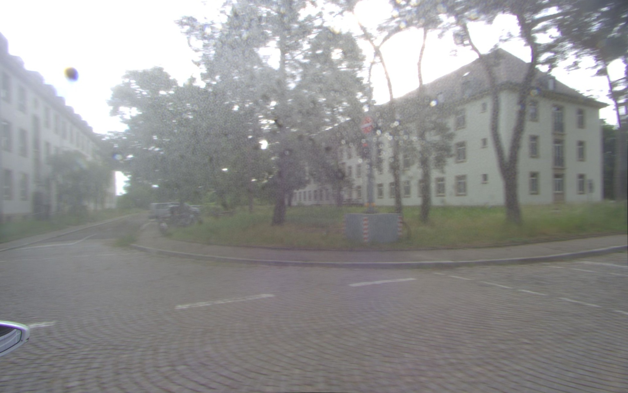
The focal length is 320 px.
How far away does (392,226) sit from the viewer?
1048 centimetres

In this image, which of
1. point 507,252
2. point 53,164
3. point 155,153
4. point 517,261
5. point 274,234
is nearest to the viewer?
point 517,261

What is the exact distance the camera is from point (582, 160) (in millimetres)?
35437

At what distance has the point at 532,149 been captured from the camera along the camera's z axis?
3220cm

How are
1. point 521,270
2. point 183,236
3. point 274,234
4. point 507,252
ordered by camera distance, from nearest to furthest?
point 521,270 → point 507,252 → point 274,234 → point 183,236

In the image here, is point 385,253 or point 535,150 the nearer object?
point 385,253

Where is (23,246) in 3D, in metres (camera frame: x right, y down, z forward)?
(-12.34, 1.78, 13.61)

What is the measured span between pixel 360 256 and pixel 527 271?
3.96 meters

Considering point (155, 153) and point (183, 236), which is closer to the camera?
point (183, 236)

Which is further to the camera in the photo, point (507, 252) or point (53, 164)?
point (53, 164)

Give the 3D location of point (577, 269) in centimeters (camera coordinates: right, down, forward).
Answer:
(614, 150, 750)

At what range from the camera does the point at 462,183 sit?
115ft

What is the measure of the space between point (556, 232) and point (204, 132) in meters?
13.9

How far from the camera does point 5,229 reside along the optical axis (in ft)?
55.9

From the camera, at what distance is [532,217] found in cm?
1265

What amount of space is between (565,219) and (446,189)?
80.8ft

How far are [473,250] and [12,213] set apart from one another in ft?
102

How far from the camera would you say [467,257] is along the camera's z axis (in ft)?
28.7

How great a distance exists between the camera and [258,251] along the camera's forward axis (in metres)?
10.3

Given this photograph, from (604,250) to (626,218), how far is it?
8.20 meters

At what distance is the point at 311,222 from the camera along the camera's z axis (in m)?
17.4

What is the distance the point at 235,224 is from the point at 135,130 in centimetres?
1318

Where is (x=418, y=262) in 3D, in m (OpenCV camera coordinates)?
(2.62, 1.45, 8.08)
